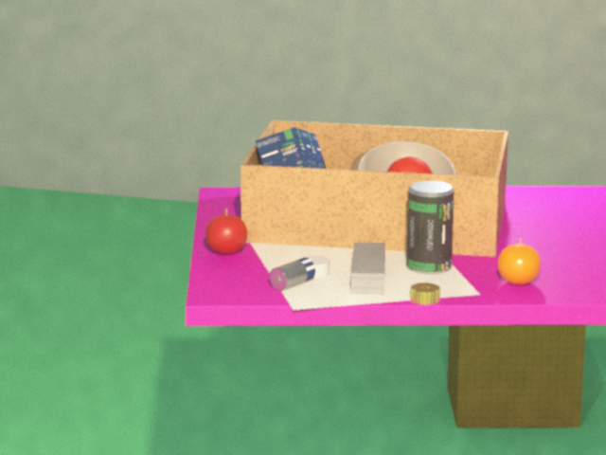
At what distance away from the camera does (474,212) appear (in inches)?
106.85

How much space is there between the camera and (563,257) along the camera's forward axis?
8.950 feet

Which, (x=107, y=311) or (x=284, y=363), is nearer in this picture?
(x=284, y=363)

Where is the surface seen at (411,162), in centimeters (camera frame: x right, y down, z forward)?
(16.1, -9.6, 275.4)

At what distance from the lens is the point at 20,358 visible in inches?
180.59

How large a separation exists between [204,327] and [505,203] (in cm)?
194.1

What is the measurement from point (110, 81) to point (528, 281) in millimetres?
3323

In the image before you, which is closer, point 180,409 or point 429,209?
point 429,209

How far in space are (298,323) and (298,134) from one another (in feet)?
1.27

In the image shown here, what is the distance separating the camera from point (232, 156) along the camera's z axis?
572.5cm

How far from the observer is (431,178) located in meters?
2.71

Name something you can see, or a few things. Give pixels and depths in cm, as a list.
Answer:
- block (368, 268): 258.6 cm
- gear (424, 293): 253.4 cm

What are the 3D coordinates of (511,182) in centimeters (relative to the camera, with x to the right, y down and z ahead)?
(62.1, -13.4, 552.3)

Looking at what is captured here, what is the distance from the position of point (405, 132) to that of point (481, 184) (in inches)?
11.41

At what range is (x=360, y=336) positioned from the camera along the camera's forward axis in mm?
4739

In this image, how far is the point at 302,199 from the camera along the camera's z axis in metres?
2.75

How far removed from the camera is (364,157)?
2833 mm

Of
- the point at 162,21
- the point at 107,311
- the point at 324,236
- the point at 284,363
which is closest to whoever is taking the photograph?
the point at 324,236
